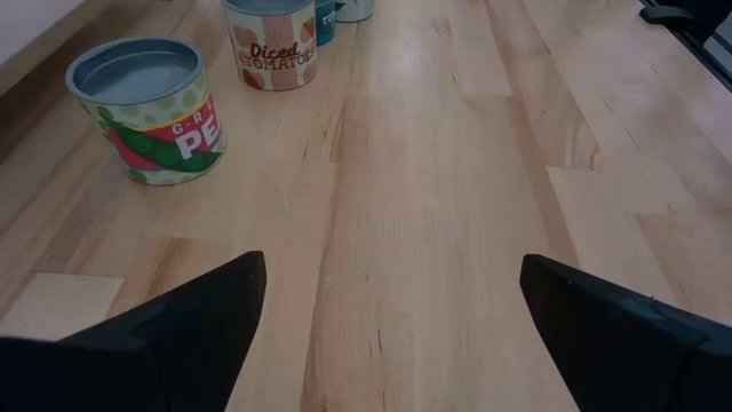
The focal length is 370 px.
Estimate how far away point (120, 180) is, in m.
0.218
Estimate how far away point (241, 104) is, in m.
0.270
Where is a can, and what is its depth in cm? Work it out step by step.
Location: (135, 79)
Opposite edges: (126, 39), (164, 185)
Size in the image = sqrt((164 - 126)^2 + (185 - 39)^2) = 151 px
Real size ≈ 8.4 cm
Distance from the camera = focal length * real size / size in the image = 370 * 8.4 / 151 = 20.6 cm
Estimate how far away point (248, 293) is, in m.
0.092
